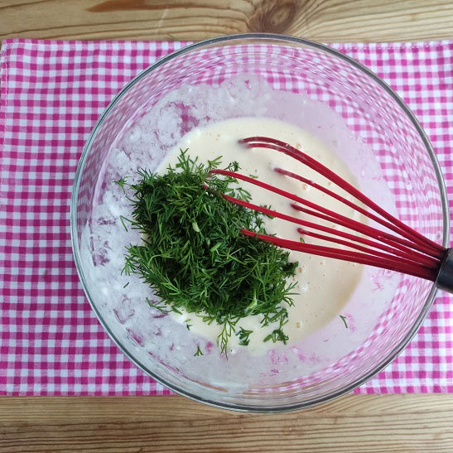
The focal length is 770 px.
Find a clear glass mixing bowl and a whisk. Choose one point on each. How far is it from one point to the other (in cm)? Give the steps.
Clear glass mixing bowl: at (310, 110), depth ≈ 55.1 cm
Whisk: at (402, 246), depth ≈ 47.2 cm
Difference in the image plane ≈ 10.7 cm
Depth difference = 55.1 − 47.2 = 7.9 cm
Distance = √(difference in the image plane² + depth difference²) = √(10.7² + 7.9²) = 13.3 cm
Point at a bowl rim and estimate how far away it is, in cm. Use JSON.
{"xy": [285, 40], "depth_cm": 49.5}
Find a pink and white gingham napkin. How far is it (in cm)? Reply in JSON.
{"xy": [41, 192], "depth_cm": 54.9}
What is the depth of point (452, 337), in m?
0.548
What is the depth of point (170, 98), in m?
0.539
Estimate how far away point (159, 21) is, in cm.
57.0
